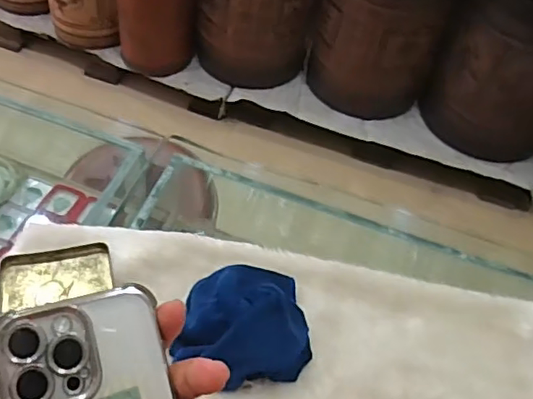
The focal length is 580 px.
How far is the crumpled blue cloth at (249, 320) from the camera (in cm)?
55.4
